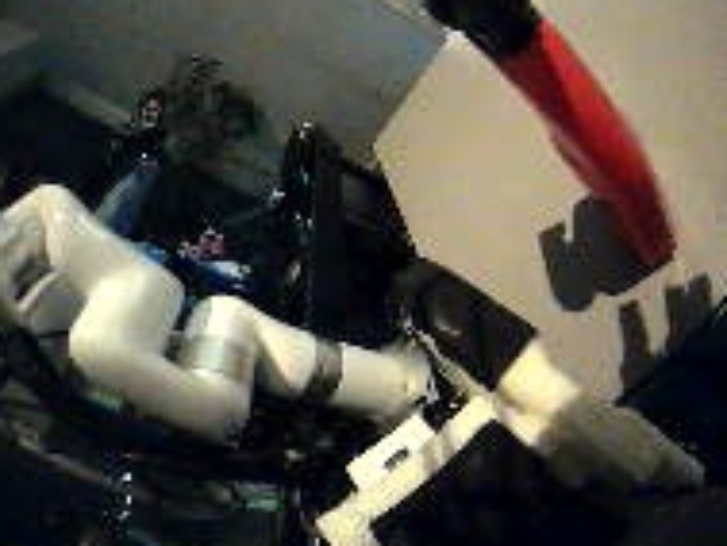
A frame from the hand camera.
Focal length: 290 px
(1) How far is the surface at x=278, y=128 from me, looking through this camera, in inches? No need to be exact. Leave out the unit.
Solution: 78
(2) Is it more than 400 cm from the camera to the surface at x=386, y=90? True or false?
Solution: False.
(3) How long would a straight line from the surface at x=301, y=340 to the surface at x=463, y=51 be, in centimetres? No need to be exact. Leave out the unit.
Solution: 74
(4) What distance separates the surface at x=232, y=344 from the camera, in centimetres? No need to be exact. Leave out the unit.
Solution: 31
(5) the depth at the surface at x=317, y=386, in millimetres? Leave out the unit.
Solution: 383
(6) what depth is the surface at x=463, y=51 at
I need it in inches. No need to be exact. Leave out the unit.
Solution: 23
